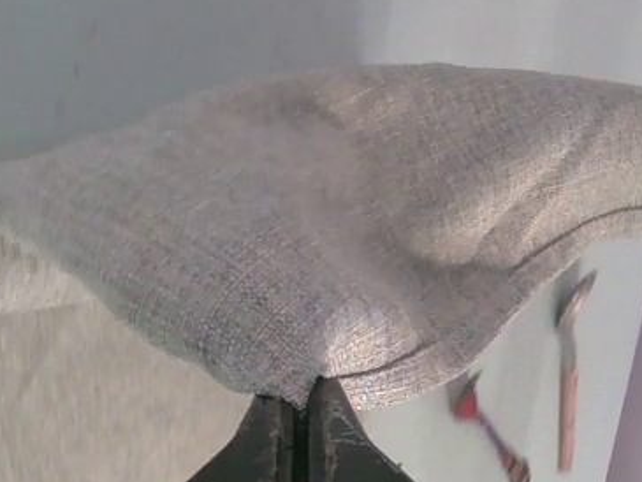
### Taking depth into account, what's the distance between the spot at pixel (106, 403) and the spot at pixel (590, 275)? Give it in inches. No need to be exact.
The straight-line distance between the spot at pixel (106, 403) and the spot at pixel (590, 275) is 17 in.

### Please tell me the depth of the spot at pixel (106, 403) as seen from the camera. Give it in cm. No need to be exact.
In camera coordinates, the spot at pixel (106, 403) has a depth of 32 cm.

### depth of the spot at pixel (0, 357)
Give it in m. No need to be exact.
The estimated depth of the spot at pixel (0, 357) from the camera is 0.28 m.

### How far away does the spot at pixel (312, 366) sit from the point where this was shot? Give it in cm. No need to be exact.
The range from the camera to the spot at pixel (312, 366) is 14 cm.

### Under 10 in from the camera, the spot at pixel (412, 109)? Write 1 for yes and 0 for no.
1

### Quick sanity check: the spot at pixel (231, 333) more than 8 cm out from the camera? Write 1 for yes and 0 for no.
1

